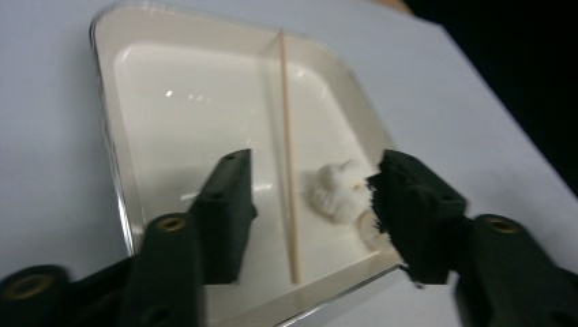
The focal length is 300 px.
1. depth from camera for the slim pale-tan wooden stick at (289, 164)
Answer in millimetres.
156 millimetres.
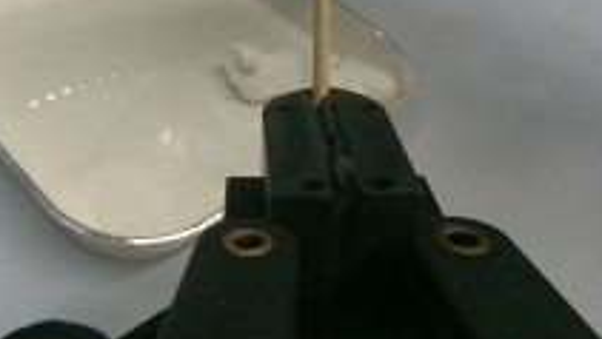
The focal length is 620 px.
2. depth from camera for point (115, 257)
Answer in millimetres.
174 millimetres.
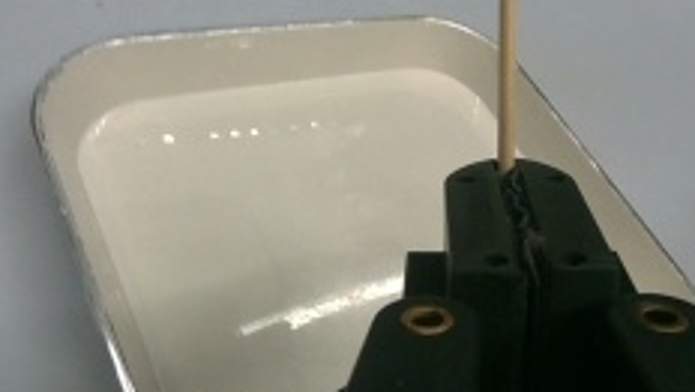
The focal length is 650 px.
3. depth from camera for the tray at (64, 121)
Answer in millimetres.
170 millimetres.
